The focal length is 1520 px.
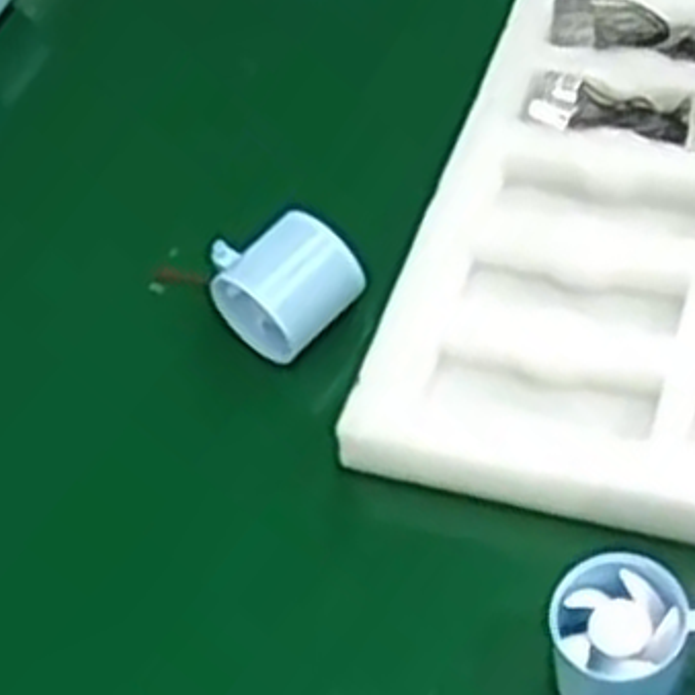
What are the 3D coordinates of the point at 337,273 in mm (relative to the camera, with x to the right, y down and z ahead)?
(-5, -36, 753)

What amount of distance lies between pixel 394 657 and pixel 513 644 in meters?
0.052

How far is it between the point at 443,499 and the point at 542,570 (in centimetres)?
6.1

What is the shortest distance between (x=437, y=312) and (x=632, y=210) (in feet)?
0.374

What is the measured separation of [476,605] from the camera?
2.158 feet

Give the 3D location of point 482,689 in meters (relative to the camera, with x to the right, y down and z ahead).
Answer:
(0.056, 0.143, 0.632)

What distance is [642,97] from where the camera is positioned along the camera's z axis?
2.600ft

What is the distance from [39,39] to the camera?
38.83 inches

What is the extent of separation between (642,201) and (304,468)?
8.49 inches

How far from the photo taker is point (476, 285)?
750 millimetres

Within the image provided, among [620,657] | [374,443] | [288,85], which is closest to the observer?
[620,657]

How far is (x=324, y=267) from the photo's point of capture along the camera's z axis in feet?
2.471

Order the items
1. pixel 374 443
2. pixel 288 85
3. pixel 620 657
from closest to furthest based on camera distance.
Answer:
pixel 620 657 → pixel 374 443 → pixel 288 85

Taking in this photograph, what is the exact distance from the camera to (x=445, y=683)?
0.638m

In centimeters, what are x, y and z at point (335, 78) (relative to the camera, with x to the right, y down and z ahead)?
(-0.7, -17.5, 99.9)

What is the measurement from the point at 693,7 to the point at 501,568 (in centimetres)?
34.7

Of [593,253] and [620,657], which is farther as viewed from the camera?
[593,253]

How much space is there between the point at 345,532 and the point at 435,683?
0.091 m

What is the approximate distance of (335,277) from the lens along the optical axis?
75.3cm

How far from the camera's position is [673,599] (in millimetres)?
602

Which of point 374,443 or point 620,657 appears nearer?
point 620,657

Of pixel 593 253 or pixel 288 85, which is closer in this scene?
pixel 593 253

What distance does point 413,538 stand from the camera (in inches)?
27.27
